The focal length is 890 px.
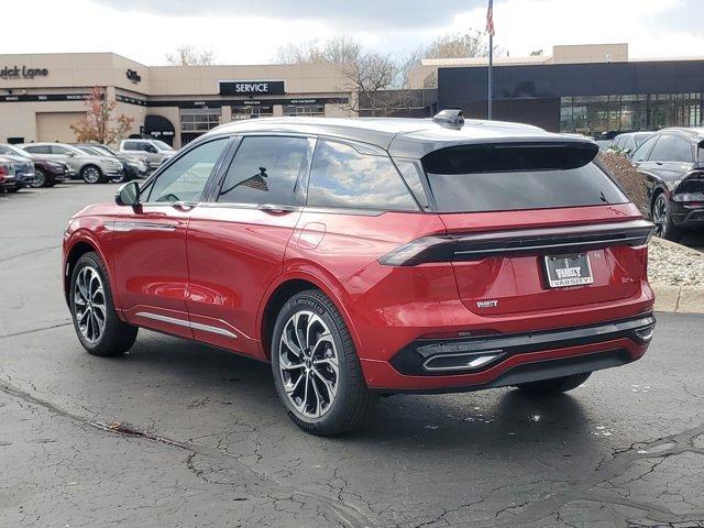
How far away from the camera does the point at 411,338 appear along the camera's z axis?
432 centimetres

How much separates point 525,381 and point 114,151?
3724 centimetres

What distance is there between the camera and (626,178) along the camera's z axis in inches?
505

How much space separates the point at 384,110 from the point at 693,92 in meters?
17.2

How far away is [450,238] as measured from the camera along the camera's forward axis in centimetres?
430

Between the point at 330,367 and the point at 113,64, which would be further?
the point at 113,64

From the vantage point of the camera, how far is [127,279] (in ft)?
21.0

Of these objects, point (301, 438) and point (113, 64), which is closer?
point (301, 438)

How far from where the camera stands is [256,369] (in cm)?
654

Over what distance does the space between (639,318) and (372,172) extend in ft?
5.48

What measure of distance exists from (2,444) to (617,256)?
3.52 m

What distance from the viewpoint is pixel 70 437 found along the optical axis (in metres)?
5.03

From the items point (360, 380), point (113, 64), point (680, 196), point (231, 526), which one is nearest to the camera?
point (231, 526)

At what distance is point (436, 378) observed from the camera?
439cm

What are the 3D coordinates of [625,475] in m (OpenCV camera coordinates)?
(1.34, 1.04, 4.36)

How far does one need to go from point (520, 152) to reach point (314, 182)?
46.3 inches

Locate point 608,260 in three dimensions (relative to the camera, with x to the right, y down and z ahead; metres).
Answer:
(1.37, -0.02, 4.76)

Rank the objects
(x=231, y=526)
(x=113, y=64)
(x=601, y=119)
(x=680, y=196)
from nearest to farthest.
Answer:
(x=231, y=526)
(x=680, y=196)
(x=601, y=119)
(x=113, y=64)

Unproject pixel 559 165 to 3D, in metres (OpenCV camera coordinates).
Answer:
(1.15, -0.54, 4.93)

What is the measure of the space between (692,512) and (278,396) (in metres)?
2.58

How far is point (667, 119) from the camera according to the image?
163 ft

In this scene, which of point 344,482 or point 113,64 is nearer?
point 344,482

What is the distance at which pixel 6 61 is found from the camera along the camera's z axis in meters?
60.4
